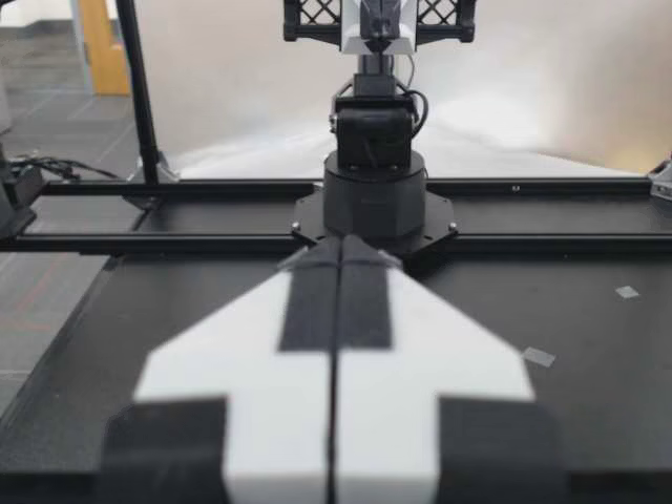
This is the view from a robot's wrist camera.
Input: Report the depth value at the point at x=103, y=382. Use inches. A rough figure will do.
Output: 24 inches, roughly.
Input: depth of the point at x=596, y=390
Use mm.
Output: Depth: 578 millimeters.
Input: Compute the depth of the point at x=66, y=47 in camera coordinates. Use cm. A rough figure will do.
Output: About 420 centimeters.
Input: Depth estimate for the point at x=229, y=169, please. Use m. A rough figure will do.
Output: Maybe 1.02 meters.
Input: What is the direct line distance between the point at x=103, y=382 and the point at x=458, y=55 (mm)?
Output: ~715 millimeters
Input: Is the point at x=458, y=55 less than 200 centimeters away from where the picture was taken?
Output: yes
